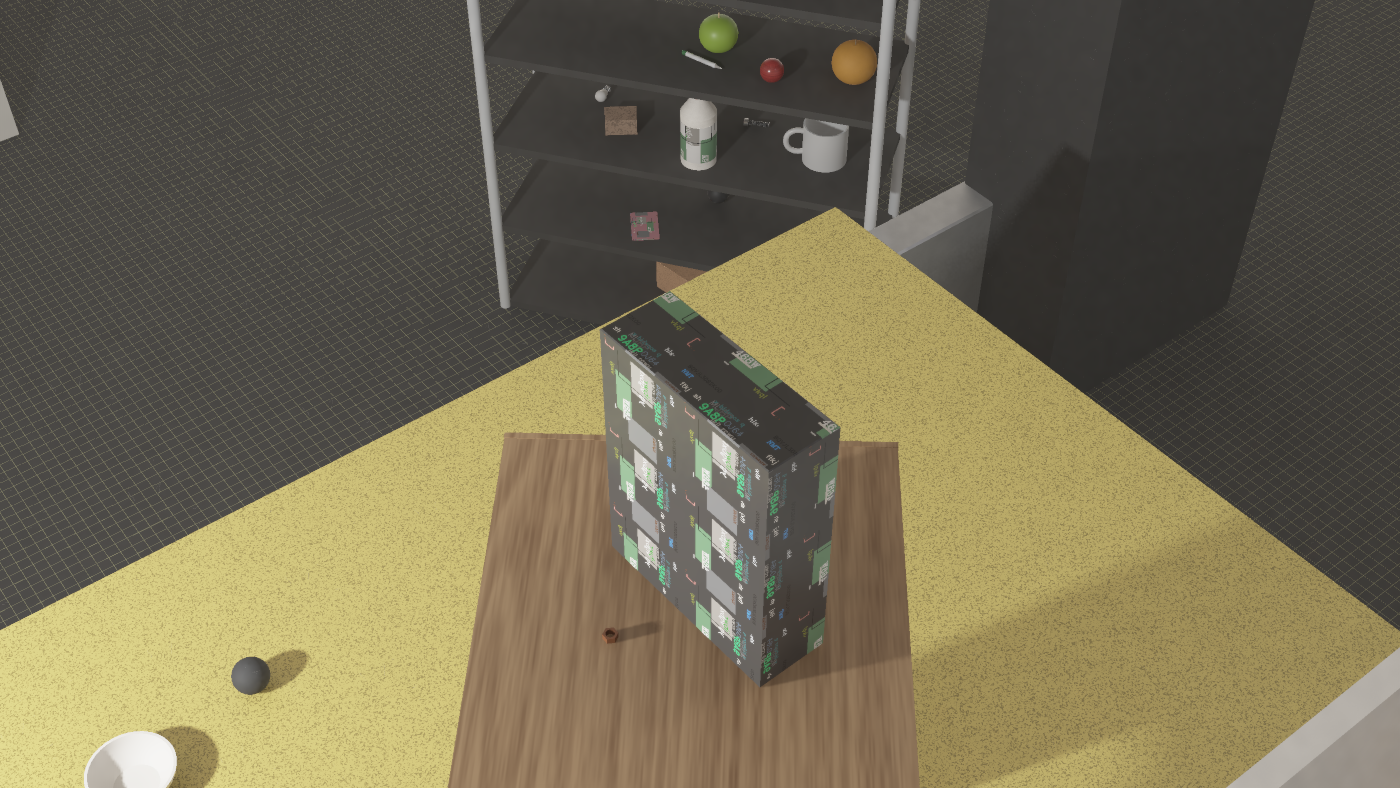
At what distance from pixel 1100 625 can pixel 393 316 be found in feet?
6.507

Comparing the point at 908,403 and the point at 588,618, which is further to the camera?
the point at 908,403

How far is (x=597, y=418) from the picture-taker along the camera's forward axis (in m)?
2.087

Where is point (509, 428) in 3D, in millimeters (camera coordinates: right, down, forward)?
(-232, 42, 2075)

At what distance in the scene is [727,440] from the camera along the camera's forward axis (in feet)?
3.321

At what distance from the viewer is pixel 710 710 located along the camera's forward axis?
112.7cm

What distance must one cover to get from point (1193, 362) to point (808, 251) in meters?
1.364

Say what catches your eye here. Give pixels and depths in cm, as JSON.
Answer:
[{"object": "ball", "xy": [250, 675], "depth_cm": 177.2}]

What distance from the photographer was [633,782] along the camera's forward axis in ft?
3.571

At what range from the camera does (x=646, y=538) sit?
3.847 feet

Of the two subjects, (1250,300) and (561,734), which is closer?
(561,734)

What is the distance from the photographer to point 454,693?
5.900ft

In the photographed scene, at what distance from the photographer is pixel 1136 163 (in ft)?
9.615

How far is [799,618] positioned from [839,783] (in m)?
0.109

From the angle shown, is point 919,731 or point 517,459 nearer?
point 517,459

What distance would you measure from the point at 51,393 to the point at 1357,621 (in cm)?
247.6

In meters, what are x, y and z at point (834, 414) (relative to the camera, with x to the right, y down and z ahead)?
(0.165, 0.025, 2.092)

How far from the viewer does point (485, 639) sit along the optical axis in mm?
1169
